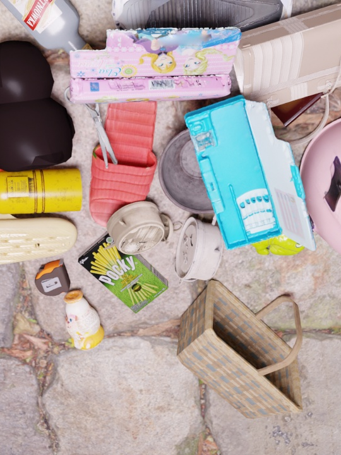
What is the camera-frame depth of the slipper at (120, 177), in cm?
92.1
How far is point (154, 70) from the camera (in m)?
0.772
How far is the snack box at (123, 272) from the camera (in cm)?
102.7
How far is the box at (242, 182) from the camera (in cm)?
84.9
